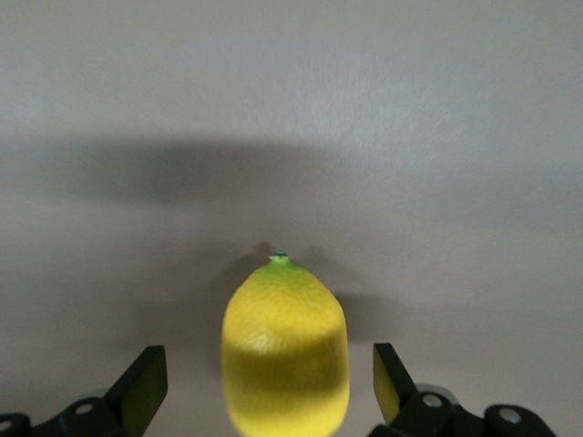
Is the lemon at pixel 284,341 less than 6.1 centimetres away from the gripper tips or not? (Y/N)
Y
